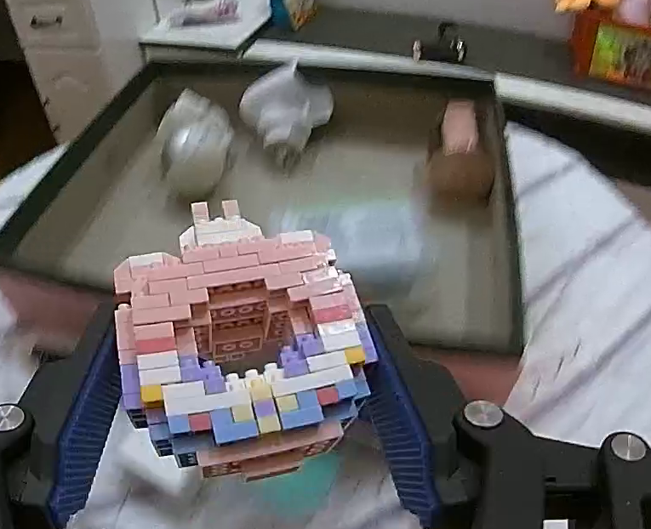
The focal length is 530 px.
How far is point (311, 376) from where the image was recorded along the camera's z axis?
9.8 centimetres

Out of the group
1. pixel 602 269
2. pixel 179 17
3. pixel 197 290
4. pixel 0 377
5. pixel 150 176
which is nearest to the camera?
pixel 197 290

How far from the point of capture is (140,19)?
1.204 m

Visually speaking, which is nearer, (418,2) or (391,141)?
(391,141)

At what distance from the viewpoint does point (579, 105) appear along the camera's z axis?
3.270ft

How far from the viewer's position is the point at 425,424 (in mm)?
83

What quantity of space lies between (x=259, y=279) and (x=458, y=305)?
19.9cm

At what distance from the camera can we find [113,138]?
0.358 m

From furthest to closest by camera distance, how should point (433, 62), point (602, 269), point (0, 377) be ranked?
point (433, 62), point (602, 269), point (0, 377)

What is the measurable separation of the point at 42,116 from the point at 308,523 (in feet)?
6.568

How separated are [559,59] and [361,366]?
4.233 ft

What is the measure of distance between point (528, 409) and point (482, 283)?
0.082m

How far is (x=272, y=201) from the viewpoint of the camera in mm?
348

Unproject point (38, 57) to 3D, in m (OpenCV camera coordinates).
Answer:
(-0.756, -0.540, 1.165)

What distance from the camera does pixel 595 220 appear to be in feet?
1.075

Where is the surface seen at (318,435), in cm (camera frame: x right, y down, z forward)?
(-0.1, 3.3, 9.9)

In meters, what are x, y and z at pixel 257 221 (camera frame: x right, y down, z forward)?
(-0.044, -0.028, 0.337)

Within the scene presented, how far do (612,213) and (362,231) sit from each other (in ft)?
0.625

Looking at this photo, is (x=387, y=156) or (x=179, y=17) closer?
(x=387, y=156)

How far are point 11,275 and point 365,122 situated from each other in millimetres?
276

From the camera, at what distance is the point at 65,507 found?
0.068 m

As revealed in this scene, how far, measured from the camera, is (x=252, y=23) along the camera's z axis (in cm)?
122.5

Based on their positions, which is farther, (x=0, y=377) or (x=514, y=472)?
(x=0, y=377)
